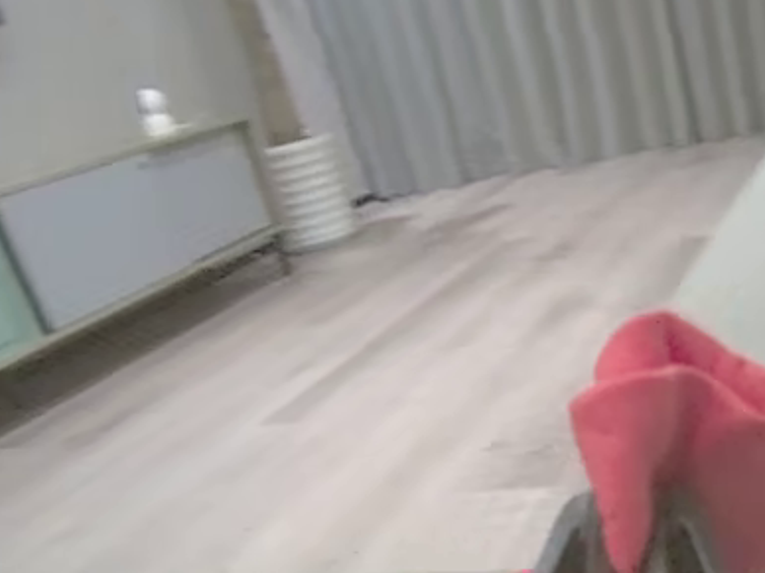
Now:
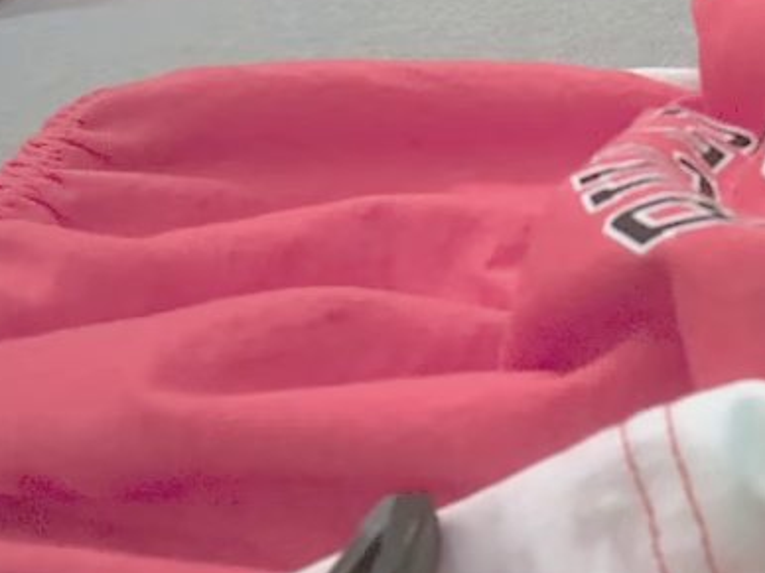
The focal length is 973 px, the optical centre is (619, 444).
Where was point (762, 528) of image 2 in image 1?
out of view
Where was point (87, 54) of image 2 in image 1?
out of view
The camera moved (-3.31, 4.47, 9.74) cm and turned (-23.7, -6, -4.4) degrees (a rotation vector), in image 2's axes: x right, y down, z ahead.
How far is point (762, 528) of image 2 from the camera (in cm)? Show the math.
Same point in image 1: out of view, so can't triangulate
Depth by eye ≈ 9.7 cm
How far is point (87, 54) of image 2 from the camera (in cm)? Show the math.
Same point in image 1: out of view, so can't triangulate
Depth by eye ≈ 35.3 cm
